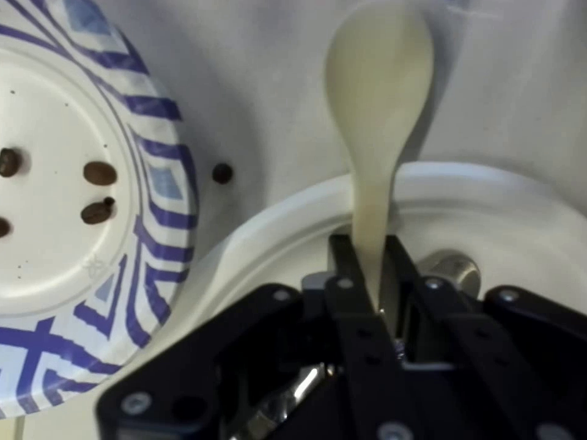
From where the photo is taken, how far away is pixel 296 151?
166 mm

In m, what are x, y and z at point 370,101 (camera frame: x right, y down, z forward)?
(0.027, -0.042, 0.161)

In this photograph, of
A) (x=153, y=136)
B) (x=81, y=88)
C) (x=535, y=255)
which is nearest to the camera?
(x=153, y=136)

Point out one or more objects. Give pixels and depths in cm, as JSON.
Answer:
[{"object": "white spoon", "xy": [381, 79], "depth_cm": 15.9}]

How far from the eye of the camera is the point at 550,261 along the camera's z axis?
182 millimetres

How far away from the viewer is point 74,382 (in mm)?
141

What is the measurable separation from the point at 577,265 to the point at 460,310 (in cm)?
9.4

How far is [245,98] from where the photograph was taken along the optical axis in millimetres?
159

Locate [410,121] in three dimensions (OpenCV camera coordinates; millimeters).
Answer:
(42, -35, 163)

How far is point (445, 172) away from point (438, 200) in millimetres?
11

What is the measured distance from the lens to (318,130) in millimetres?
165

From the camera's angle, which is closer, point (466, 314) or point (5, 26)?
point (466, 314)

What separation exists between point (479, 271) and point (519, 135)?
0.182ft

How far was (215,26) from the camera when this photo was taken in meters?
0.151

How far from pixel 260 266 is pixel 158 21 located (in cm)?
9.1

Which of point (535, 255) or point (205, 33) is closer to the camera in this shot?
point (205, 33)

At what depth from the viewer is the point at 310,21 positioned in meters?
0.154

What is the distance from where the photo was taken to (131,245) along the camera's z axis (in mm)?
157
